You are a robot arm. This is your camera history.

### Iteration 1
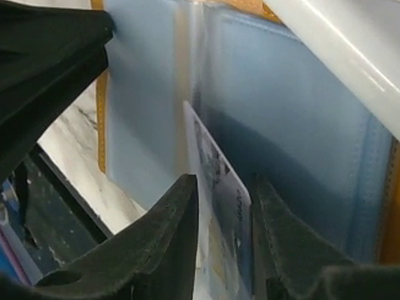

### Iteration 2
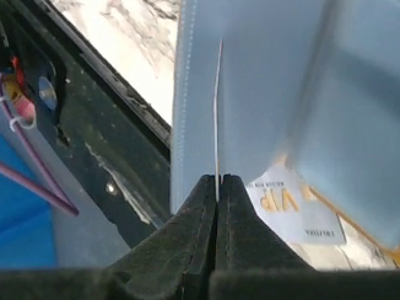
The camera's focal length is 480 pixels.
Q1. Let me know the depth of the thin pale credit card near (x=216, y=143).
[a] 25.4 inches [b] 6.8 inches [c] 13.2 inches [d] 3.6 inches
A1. b

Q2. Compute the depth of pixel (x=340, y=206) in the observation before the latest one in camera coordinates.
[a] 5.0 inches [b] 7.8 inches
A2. a

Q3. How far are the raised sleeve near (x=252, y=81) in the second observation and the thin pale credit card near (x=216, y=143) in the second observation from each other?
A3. 1.0 inches

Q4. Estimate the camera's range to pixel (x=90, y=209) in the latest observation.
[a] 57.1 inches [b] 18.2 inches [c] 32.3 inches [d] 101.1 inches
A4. b

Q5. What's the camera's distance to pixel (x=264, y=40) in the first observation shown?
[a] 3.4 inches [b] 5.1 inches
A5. b

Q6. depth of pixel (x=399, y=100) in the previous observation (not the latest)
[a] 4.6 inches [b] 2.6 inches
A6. b

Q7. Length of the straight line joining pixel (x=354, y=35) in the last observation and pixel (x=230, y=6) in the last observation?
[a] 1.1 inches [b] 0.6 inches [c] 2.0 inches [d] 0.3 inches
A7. c

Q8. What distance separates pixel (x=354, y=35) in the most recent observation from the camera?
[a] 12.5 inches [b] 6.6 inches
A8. b

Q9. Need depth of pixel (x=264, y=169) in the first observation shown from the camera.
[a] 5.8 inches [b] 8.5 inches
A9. a

